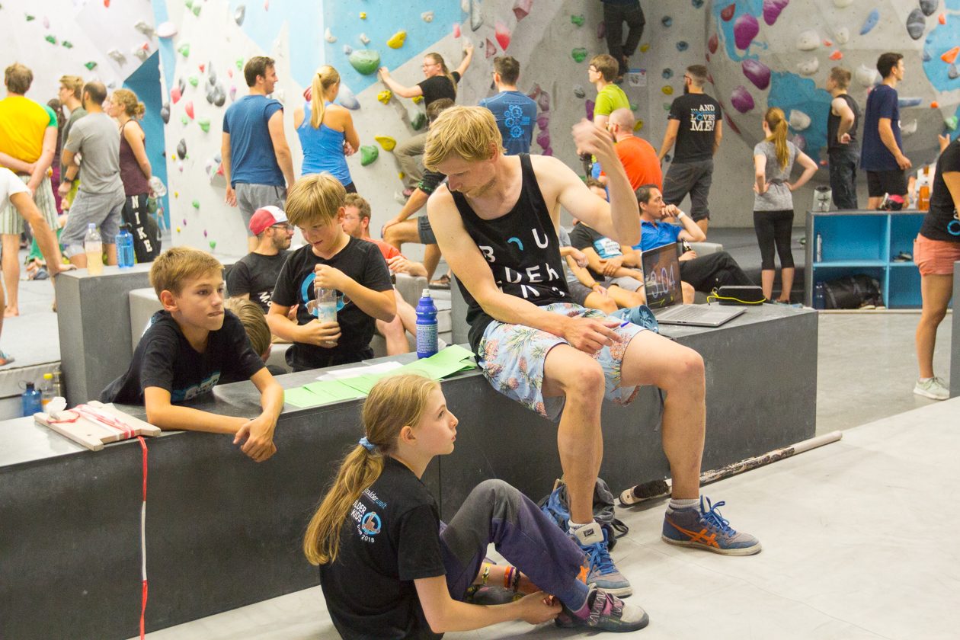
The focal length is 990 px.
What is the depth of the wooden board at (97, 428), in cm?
252.9
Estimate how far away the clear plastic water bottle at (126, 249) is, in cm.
590.6
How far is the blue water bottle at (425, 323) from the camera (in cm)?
345.1
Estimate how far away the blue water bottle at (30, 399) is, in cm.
569.9
